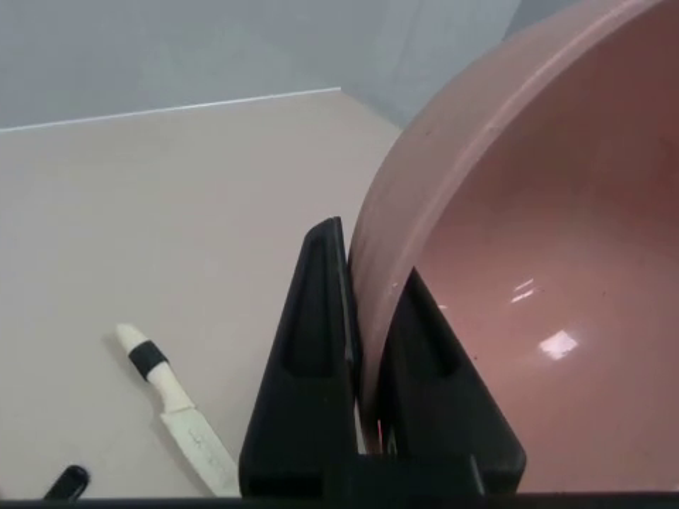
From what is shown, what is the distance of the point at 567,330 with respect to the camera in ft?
0.515

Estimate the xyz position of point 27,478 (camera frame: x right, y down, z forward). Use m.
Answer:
(-0.204, 0.147, 0.291)

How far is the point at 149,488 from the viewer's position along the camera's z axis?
1.029 ft

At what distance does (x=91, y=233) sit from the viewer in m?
0.448

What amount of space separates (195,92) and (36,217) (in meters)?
0.344

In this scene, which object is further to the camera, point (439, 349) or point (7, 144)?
point (7, 144)

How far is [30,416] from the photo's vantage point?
1.041 ft

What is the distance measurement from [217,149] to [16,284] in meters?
0.318

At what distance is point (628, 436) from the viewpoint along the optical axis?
0.481 ft

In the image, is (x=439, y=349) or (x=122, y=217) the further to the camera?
(x=122, y=217)

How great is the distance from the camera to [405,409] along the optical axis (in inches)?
2.74

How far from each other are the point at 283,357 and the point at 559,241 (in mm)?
111

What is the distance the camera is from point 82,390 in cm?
34.3

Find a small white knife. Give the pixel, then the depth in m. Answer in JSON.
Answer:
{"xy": [171, 410], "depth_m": 0.347}

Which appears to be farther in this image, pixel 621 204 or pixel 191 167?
pixel 191 167

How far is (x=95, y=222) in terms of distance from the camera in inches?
18.13

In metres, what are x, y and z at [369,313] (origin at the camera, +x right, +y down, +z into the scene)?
(0.005, 0.010, 0.080)

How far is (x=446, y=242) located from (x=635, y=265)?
0.065 metres
